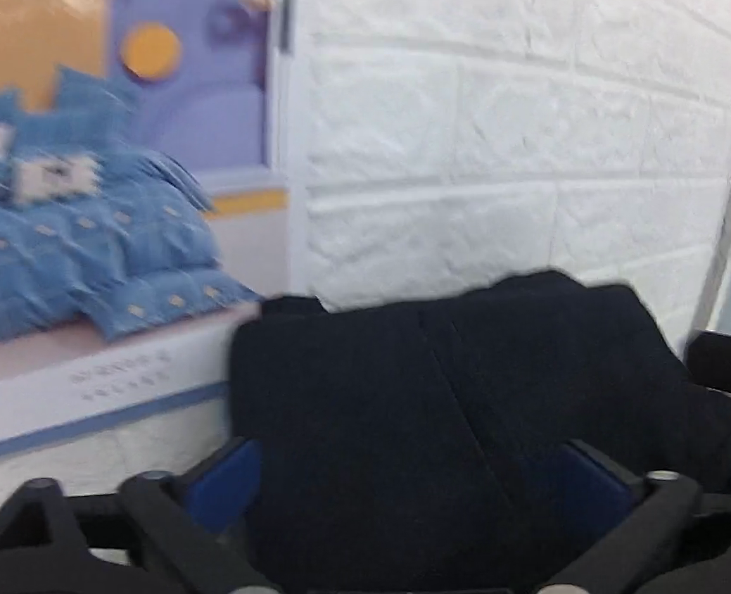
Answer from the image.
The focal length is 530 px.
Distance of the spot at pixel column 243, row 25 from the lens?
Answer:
0.192 meters
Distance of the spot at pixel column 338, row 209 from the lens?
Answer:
0.249 meters
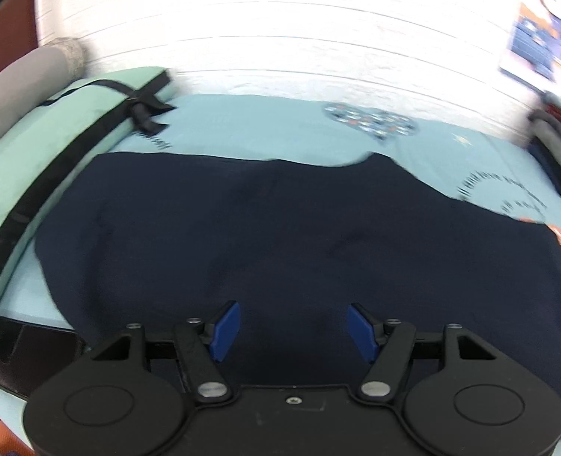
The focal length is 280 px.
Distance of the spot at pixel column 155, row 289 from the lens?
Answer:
0.180 meters
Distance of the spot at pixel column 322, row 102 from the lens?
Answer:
0.461 meters
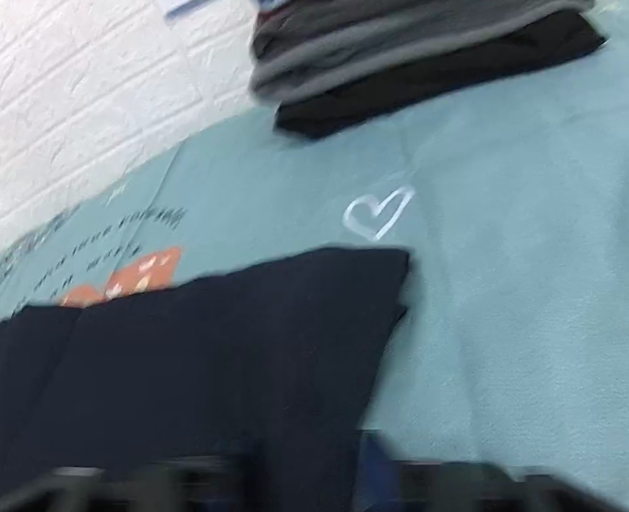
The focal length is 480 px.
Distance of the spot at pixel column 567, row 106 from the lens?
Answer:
0.270 meters
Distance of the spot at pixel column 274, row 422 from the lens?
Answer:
0.144 meters
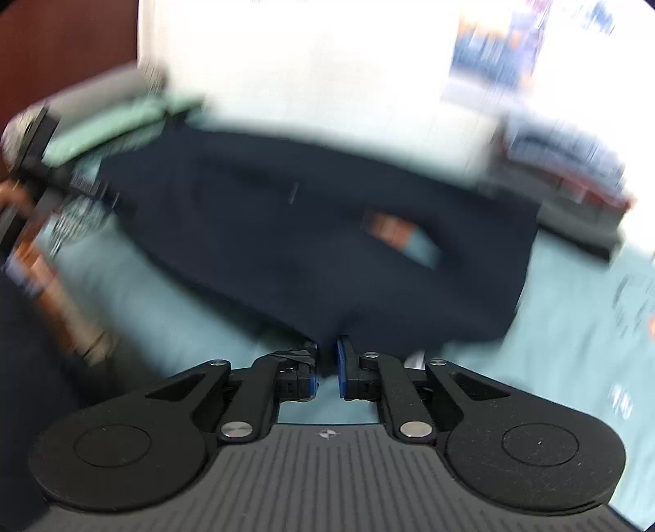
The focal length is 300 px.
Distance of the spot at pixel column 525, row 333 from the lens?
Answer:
0.258 meters
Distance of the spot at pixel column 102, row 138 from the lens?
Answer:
0.549 meters
